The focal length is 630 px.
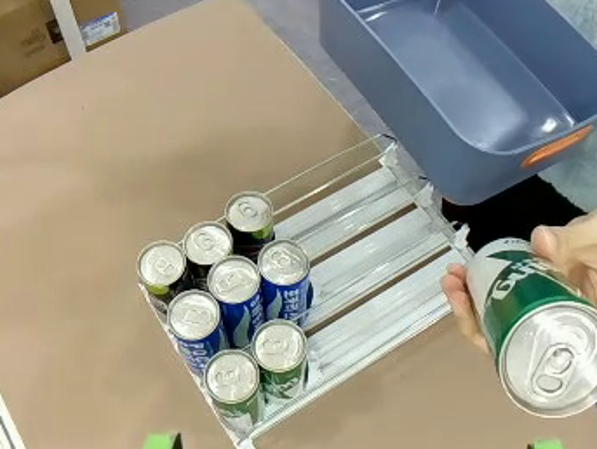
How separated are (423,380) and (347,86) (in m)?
1.546

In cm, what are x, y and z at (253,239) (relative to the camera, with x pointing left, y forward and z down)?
(4.9, 67.2, 1.6)

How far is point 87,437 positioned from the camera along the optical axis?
0.666 m

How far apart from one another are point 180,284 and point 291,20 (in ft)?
5.879

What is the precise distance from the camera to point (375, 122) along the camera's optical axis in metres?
2.035

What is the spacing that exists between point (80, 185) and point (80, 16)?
1380 mm

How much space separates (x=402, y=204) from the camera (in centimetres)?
81.7

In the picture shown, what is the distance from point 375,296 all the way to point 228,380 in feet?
0.838

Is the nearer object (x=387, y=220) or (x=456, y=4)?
(x=456, y=4)

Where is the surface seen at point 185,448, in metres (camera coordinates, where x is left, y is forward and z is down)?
(0.129, 0.662, 0.247)

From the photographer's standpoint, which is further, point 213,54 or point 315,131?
point 213,54

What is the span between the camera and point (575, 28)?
1.810 feet

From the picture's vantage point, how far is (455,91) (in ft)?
1.996

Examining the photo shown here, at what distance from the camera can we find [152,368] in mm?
710

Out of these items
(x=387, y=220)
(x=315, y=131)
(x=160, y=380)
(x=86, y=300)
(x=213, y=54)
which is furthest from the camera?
(x=213, y=54)

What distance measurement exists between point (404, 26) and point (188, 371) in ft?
1.492

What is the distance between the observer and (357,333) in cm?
72.5

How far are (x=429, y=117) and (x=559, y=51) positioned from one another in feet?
0.638

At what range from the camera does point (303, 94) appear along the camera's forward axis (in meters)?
0.917

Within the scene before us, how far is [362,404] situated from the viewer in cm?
68.6

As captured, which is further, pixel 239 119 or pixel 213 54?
pixel 213 54

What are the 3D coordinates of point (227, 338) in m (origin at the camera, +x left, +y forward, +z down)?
(0.078, 0.669, 0.122)

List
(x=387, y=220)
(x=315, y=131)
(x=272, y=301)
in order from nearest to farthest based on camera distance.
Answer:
(x=272, y=301) < (x=387, y=220) < (x=315, y=131)
